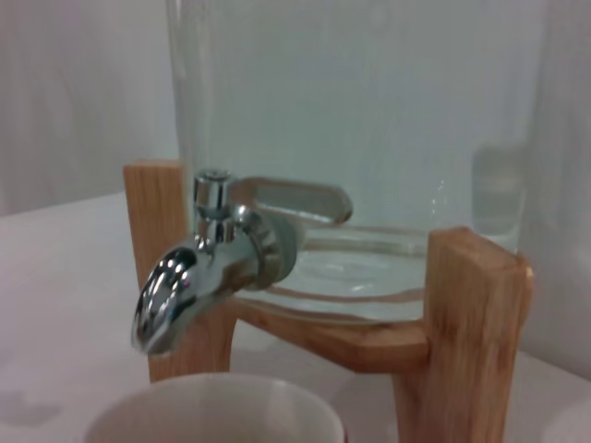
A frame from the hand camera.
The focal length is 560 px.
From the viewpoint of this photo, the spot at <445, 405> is 20.8 cm away.
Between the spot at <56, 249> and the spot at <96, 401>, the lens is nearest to the spot at <96, 401>.
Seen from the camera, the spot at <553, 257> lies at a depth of 36.3 cm.
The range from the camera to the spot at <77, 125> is 82.2 cm.
